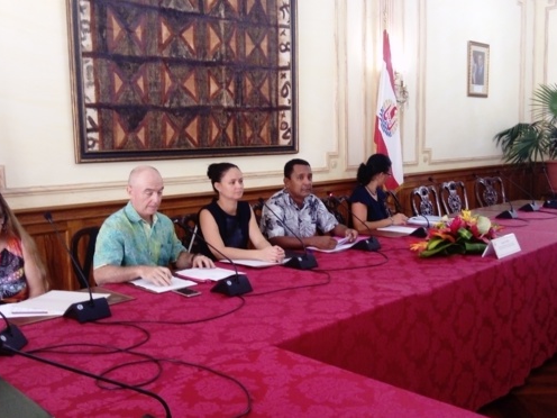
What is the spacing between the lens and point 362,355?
5.10ft

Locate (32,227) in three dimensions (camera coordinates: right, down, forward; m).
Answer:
(-1.10, 0.08, 2.69)

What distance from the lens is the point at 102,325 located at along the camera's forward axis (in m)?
1.49

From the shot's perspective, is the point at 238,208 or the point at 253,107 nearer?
the point at 238,208

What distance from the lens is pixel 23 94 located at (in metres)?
2.64

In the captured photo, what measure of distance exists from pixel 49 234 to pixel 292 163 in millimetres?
1165

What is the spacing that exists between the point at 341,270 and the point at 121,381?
1115mm

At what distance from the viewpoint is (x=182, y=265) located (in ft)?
7.44

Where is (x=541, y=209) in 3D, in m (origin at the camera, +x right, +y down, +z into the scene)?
(1.66, 0.00, 3.79)

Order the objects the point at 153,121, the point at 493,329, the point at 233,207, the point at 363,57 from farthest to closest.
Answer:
the point at 363,57, the point at 153,121, the point at 233,207, the point at 493,329

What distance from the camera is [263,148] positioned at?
11.6 ft

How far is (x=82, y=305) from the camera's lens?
4.99 feet

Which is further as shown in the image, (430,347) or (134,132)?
(134,132)

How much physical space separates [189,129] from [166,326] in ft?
6.13

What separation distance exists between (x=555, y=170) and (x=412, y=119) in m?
1.58

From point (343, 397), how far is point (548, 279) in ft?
5.80

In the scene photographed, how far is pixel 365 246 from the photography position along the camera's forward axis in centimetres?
247

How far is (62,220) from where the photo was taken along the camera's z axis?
9.11 feet

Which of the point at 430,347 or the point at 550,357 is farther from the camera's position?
the point at 550,357

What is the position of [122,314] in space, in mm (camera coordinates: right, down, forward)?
(-408, 275, 1583)

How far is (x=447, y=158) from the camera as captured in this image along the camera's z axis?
16.4 ft

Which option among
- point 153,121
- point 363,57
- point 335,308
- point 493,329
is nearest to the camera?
point 335,308

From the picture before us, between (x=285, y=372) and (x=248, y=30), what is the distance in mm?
2614
